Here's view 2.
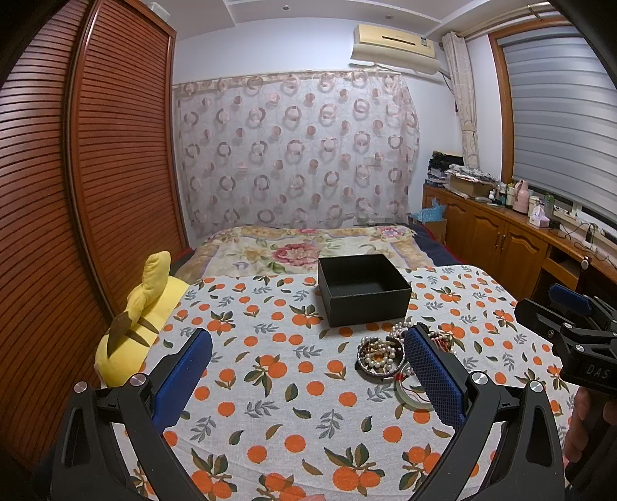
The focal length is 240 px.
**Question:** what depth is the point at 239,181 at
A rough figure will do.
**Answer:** 2.1 meters.

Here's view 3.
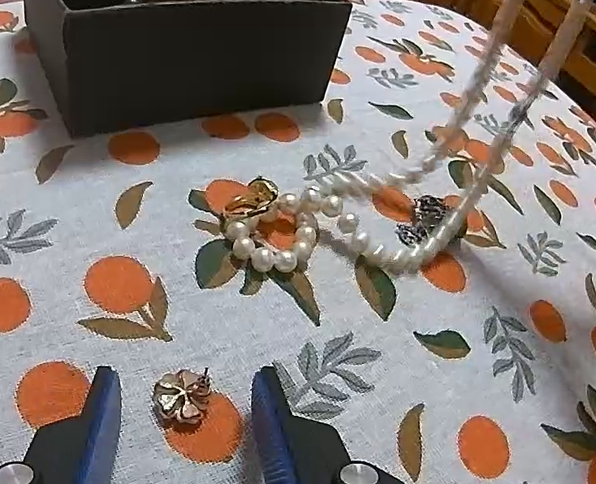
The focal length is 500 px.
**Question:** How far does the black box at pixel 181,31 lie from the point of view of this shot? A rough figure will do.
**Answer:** 0.2 meters.

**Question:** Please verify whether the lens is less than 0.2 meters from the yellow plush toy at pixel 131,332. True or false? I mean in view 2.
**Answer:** False.

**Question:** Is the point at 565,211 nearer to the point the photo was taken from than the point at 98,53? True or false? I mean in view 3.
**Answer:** False.

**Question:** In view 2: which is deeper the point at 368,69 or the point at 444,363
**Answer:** The point at 368,69.

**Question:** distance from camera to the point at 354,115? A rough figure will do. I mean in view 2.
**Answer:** 1.9 meters.

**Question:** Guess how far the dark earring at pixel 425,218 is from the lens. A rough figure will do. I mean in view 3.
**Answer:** 0.2 meters.

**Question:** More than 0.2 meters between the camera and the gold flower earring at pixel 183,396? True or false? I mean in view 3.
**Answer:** False.

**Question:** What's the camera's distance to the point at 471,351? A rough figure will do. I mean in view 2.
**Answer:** 0.3 meters.

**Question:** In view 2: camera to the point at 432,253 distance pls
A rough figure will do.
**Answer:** 1.2 meters.

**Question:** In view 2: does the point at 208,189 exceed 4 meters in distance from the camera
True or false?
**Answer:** False.

